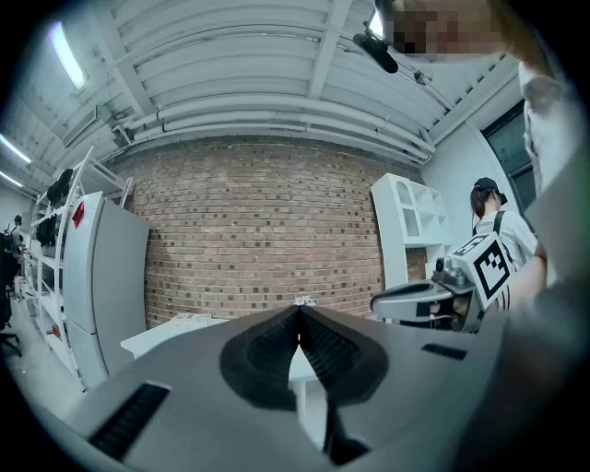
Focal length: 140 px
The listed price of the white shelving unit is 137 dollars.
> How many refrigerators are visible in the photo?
One refrigerator
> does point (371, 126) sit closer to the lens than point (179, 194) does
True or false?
false
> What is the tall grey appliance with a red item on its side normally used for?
It is a refrigerator, which is normally used for keeping food and drinks cold.
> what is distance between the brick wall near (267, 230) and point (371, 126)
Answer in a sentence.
Measured in 3D, the distance from the brick wall near (267, 230) to point (371, 126) is 164 cm.
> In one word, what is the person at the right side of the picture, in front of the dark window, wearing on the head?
Cap
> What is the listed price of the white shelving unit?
137 dollars
